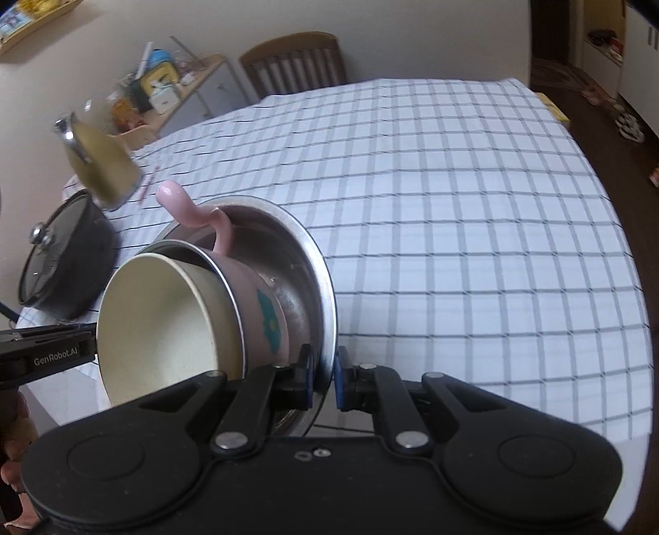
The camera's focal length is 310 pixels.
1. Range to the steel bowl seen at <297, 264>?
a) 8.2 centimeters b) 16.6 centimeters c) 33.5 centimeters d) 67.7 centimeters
b
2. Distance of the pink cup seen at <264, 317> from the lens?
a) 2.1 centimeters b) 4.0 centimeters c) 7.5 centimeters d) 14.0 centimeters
d
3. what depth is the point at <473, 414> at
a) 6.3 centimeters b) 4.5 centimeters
a
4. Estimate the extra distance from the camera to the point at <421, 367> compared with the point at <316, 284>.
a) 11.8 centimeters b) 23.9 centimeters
a
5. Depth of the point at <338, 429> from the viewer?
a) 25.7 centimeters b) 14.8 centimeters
a
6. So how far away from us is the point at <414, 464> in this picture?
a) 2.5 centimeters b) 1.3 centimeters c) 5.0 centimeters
c
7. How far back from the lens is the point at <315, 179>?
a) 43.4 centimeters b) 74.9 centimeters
a
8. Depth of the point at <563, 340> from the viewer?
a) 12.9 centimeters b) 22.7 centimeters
b
